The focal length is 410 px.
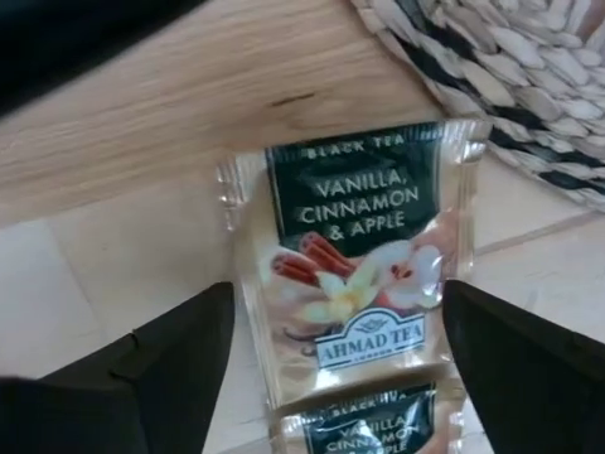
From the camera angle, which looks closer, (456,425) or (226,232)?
(226,232)

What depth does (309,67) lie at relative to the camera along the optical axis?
9.0 centimetres

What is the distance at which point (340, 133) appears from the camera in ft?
0.32

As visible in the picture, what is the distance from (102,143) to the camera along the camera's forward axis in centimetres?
8.8

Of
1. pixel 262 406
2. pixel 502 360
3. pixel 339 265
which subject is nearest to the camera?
pixel 502 360

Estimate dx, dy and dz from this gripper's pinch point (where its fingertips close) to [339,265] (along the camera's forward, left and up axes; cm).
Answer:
(-1.0, 0.1, 1.1)

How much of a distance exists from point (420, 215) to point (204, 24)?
0.210 feet

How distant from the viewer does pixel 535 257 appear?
0.12 meters

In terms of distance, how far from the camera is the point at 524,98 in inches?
3.87

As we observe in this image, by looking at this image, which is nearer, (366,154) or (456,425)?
(366,154)

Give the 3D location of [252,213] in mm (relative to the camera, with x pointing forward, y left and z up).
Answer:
(93, 11, 3)

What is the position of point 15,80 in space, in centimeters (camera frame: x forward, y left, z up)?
(8.1, 5.7, 2.9)

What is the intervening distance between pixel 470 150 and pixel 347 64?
0.123 ft

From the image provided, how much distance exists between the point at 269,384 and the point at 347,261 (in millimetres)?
45

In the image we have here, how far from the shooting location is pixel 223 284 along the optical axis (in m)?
0.10

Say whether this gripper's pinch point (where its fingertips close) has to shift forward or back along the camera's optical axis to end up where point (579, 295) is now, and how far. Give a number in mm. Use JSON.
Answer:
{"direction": "forward", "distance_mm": 22}

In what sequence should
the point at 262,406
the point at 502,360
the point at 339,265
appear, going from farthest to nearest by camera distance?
1. the point at 262,406
2. the point at 339,265
3. the point at 502,360

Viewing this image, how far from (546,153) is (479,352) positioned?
5.6 centimetres

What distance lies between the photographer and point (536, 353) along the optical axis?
68 millimetres

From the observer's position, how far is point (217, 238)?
0.10 metres

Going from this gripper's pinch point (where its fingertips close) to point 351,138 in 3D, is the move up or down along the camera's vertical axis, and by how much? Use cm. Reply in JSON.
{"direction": "up", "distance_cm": 3.9}

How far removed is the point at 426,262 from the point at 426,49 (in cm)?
5.1

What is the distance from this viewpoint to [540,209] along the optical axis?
0.12 meters

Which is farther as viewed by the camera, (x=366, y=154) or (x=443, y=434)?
(x=443, y=434)

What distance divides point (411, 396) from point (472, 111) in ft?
0.28

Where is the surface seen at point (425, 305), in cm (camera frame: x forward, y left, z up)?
(11.0, -3.3, -2.1)

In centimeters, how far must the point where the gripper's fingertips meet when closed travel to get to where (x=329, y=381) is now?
2.4
